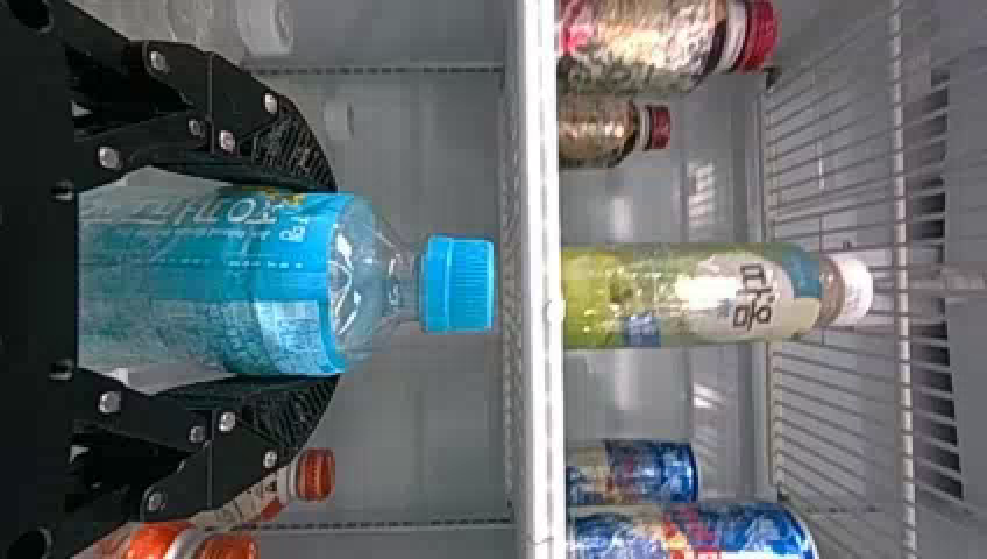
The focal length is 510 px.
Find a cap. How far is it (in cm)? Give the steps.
Pixel: (457, 285)
Endpoints: (420, 284), (494, 284)
Size in pixels = 494 - 420 = 74 px
True size ≈ 2.4 cm
Distance from the camera = focal length · true size / size in pixels = 510 · 2.4 / 74 = 16.5 cm
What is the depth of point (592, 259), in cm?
25.8
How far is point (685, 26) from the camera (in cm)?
25.0
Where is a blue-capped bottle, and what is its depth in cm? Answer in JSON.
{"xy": [219, 280], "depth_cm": 14.3}
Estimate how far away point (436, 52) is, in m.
0.484
